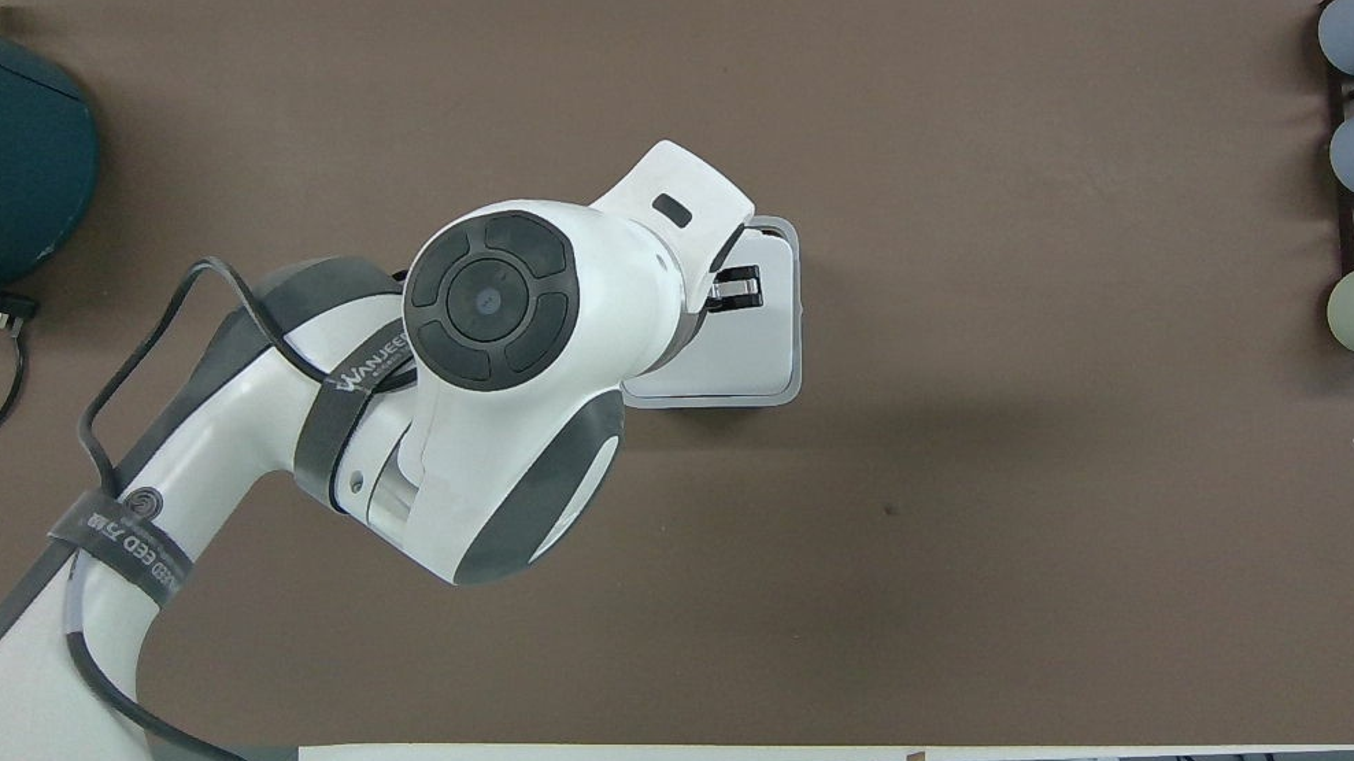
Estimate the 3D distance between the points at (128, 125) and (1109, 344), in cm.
92.9
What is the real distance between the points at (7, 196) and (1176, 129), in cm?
101.8
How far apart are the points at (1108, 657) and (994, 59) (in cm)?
54.4
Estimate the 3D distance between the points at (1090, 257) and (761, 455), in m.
0.348
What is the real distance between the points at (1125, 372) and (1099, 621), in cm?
21.9
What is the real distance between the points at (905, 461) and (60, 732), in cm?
65.1
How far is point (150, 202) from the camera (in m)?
0.866
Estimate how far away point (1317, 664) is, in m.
0.817
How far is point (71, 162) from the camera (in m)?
0.827
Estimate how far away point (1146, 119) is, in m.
0.875
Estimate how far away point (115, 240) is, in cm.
85.9
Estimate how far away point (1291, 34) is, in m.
0.880
